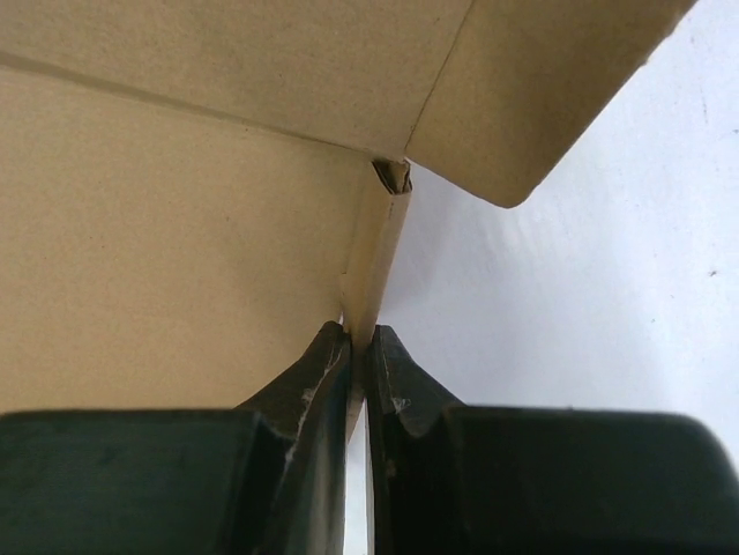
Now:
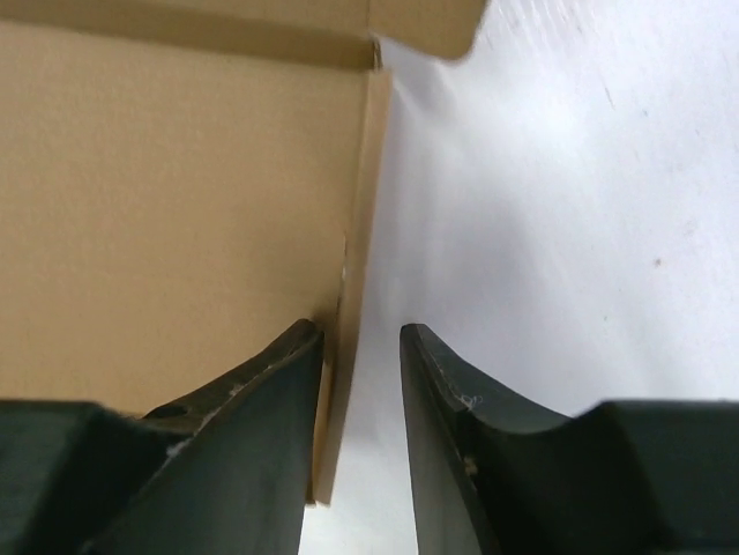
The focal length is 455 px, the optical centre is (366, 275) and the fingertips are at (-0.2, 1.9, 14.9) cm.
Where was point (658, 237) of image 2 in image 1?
[718, 251]
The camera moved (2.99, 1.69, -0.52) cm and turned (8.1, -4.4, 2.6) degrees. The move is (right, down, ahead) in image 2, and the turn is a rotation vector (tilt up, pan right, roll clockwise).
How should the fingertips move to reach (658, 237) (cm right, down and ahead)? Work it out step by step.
In image 1: (718, 251)
Lens distortion: small
Corrected for the turn = (718, 251) rotated by (-8.1, 4.4, -2.6) degrees = (777, 298)
Disparity in x = 777 - 658 = 119 px
Pixels from centre = 777 - 366 = 411 px
Depth = (focal length * move right - pixels from centre * move ahead) / disparity = (455 * 2.99 - 411 * (-0.52)) / 119 = (1360.45 - (-213.72)) / 119 = 1574.17 / 119 = 13.2 cm
Right of the camera = (x - centre x) * depth / focal length = (658 - 366) * 13.2 / 455 = 8.5 cm
Down from the camera = (y - centre y) * depth / focal length = (237 - 275) * 13.2 / 455 = -1.1 cm
Offset = (right, down, depth) - fingertips = (8.5, -1.1, 13.2) - (-0.2, 1.9, 14.9) = (8.7, -3.0, -1.7) cm
Would the fingertips close on that exact spot? no
